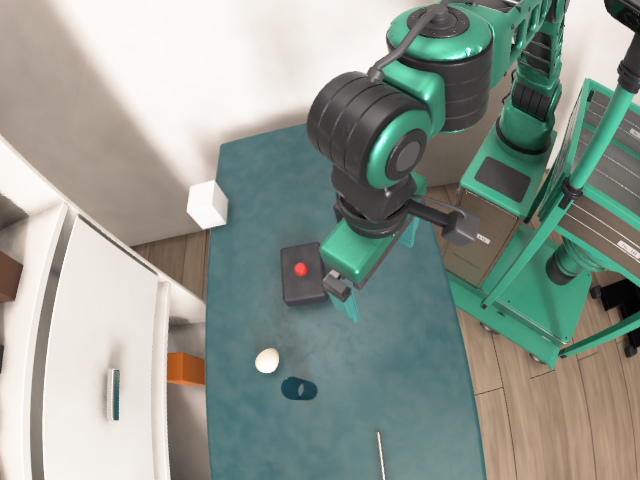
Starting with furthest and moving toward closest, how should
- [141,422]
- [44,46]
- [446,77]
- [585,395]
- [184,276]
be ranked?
1. [184,276]
2. [585,395]
3. [44,46]
4. [141,422]
5. [446,77]

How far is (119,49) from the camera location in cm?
82.8

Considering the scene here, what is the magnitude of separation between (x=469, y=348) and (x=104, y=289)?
4.516 feet

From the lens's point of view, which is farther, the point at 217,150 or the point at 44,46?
the point at 217,150

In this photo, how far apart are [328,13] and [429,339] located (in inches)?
38.29

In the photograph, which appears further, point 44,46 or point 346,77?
point 44,46

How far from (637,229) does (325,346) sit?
2.390 ft

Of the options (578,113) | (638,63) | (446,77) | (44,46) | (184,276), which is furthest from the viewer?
(184,276)

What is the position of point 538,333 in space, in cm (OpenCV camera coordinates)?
(90.8, 38.9, 110.9)

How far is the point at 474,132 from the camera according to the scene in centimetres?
136.0

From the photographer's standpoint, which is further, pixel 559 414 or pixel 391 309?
pixel 559 414

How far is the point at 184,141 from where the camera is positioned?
1.254 metres

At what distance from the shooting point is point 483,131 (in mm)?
1355

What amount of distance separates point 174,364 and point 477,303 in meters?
1.168

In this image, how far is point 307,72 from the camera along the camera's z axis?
41.36 inches

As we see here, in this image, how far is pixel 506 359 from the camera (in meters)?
1.228

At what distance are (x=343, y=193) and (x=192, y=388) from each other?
1.045 meters

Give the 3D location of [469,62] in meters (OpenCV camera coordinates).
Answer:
(0.098, -0.116, 0.176)

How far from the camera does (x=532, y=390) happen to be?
1.131m

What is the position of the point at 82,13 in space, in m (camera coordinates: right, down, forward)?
(-0.762, -0.726, 0.668)

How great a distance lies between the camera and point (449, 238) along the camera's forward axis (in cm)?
26.0

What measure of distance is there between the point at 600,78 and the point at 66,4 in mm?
2187

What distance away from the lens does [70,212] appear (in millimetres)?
497
